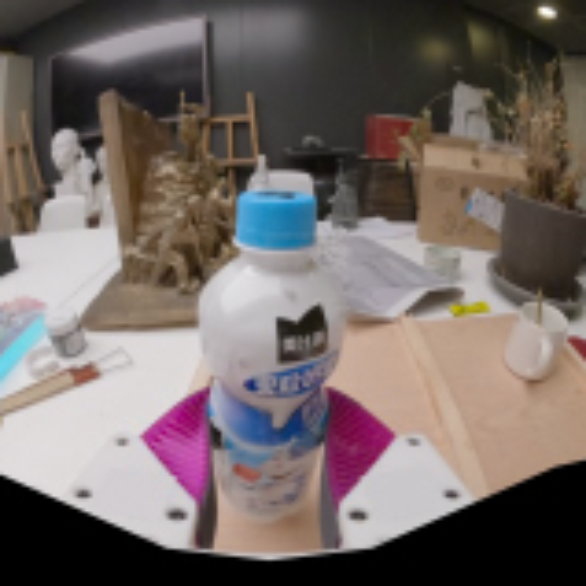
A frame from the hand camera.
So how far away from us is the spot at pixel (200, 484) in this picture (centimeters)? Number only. 7.9
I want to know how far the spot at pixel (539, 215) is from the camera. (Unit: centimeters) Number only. 43.3
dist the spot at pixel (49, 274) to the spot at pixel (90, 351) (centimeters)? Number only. 43.7
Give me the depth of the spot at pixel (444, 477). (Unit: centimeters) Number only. 7.7
